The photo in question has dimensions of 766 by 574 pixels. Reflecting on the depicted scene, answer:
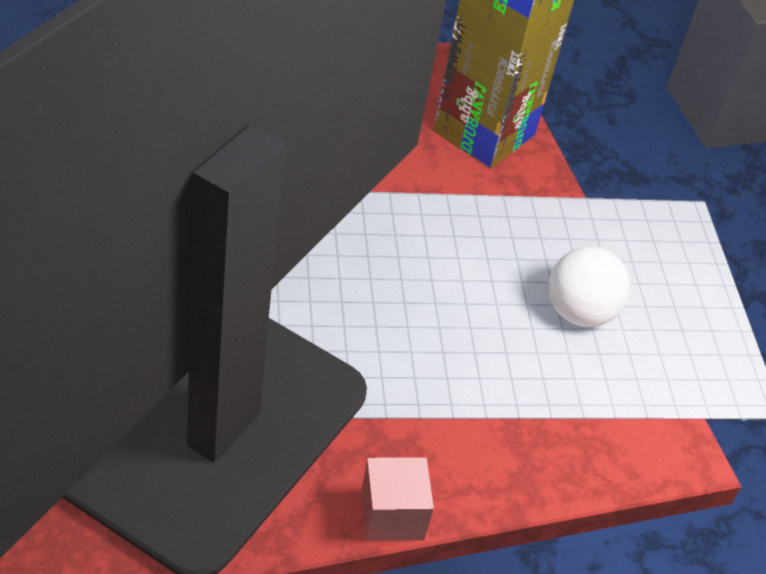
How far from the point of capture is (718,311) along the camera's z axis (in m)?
1.098

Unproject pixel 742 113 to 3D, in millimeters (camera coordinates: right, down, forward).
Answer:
(685, -331, 2437)

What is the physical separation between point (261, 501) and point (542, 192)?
0.429 m

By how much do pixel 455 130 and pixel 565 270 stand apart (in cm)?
22.1

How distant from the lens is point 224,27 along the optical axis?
0.679 m

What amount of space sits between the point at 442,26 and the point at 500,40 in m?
1.589

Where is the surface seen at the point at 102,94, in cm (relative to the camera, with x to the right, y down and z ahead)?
(-13.3, -9.2, 60.9)

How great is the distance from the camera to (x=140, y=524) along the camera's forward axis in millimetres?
877

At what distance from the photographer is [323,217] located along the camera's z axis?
0.944m

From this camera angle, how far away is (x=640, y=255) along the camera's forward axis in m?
1.131

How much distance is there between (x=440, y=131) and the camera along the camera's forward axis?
120.3cm

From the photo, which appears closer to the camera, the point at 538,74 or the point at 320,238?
the point at 320,238

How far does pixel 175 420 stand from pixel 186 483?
2.18 inches

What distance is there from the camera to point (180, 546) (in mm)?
869

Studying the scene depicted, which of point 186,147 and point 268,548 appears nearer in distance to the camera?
point 186,147

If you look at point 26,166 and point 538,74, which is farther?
point 538,74

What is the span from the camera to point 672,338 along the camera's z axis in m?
1.070
